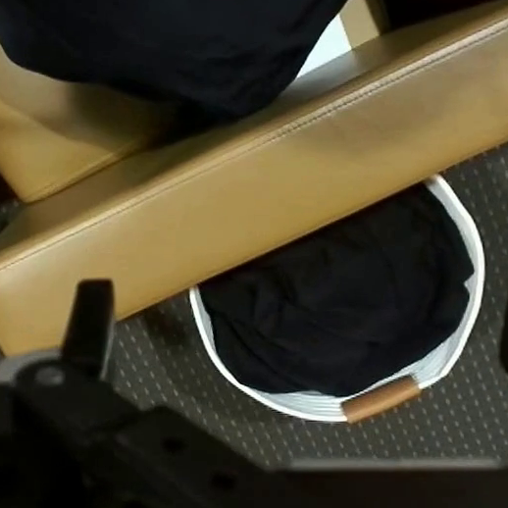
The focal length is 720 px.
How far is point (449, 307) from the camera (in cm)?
102.9
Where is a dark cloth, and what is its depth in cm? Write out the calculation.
Location: (334, 310)
Endpoints: (224, 363), (467, 252)
Span in pixels = √((467 − 224)² + (363 − 252)²) = 267 px
Real span ≈ 38.6 cm
Distance from the camera = focal length × real span / span in pixels = 720 × 38.6 / 267 = 104.1 cm
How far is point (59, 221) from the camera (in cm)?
64.4
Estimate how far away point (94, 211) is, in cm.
61.6
